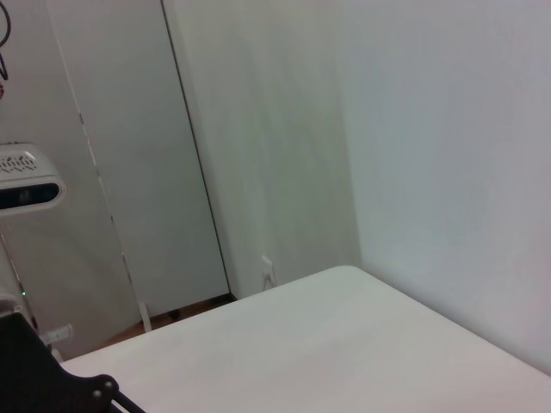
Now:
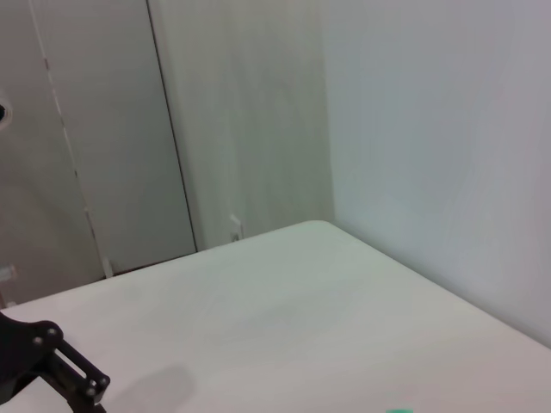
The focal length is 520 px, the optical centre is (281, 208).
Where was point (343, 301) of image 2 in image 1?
[376, 347]
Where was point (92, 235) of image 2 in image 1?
[129, 280]
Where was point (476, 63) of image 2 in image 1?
[488, 118]
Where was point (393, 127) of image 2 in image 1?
[414, 176]
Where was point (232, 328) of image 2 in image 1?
[270, 377]
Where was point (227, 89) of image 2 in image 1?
[254, 135]
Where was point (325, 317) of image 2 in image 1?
[360, 363]
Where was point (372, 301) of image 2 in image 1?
[404, 346]
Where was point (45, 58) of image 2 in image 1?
[81, 114]
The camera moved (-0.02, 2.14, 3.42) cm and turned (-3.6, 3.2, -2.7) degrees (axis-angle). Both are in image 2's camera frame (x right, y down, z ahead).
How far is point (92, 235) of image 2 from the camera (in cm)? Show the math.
Match in image 1: (129, 280)
Lens distortion: small
Corrected for the turn = (129, 280) rotated by (3.6, -3.2, 2.7) degrees = (95, 240)
Disparity in y = 240 - 235 = 5 px, too small to triangulate
Depth ~ 220.7 cm
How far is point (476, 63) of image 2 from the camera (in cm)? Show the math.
Match in image 1: (488, 118)
Lens distortion: small
Corrected for the turn = (488, 118) rotated by (3.6, -3.2, 2.7) degrees = (462, 95)
Disparity in y = 95 - 63 = 32 px
Pixels from centre = 95 - 208 = -113 px
Depth = (focal length * move down - pixels from centre * move ahead) / disparity = (520 * 2.14 - (-113) * 3.42) / 32 = (1112.8 - (-386.46)) / 32 = 1499.26 / 32 = 46.9 cm
